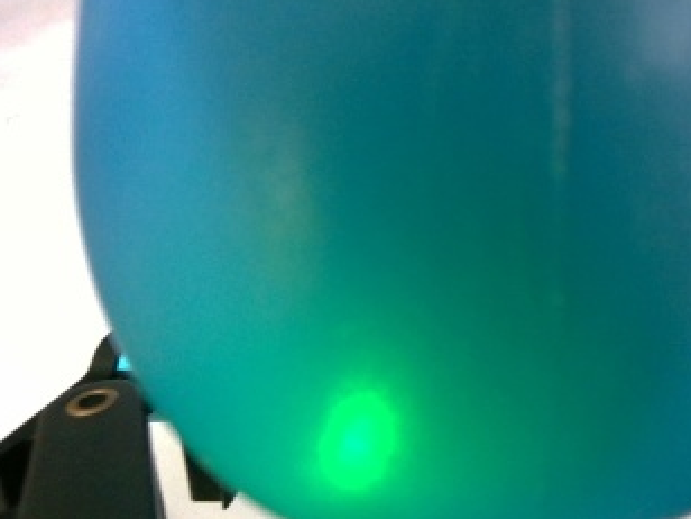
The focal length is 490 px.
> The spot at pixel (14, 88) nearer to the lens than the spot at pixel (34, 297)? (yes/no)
no
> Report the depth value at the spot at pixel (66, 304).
about 8.2 in
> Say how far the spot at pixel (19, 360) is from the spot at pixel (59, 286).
about 1.3 in
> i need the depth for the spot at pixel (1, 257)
about 8.8 in
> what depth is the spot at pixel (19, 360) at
about 7.7 in
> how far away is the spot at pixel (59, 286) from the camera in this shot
about 8.4 in
